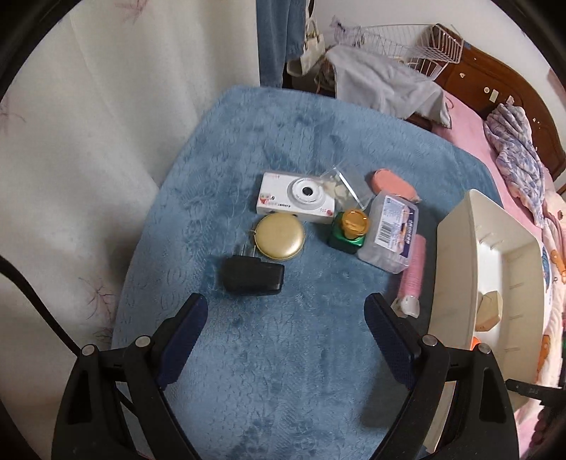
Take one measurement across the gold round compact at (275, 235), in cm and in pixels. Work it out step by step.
True size ≈ 5.6 cm
Edges: (254, 232), (304, 240)
Size in the image = √((304 − 254)² + (240 − 232)²) = 51 px
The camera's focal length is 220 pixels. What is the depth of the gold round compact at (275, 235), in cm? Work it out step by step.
Distance = focal length × true size / size in the image = 220 × 5.6 / 51 = 24.2 cm
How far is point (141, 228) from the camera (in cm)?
25.1
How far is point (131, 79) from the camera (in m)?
0.164
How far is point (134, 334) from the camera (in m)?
0.192
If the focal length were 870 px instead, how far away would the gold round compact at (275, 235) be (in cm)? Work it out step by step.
Distance = focal length × true size / size in the image = 870 × 5.6 / 51 = 95.5 cm
